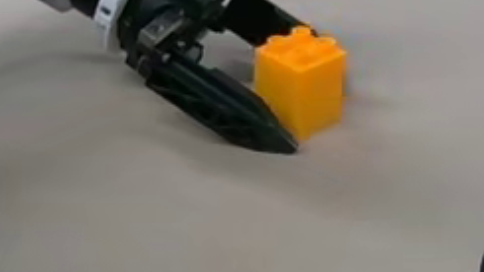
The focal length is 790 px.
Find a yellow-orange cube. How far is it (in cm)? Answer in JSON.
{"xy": [299, 77], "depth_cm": 35.2}
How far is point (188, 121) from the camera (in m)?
0.388
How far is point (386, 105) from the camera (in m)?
0.396
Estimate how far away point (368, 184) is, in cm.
34.1
